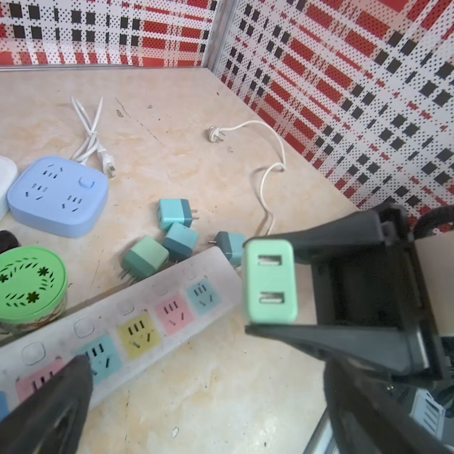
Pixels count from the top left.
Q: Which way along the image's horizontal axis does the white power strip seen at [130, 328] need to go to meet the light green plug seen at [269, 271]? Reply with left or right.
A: right
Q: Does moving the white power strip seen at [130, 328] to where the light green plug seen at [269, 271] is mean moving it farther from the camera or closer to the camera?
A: closer
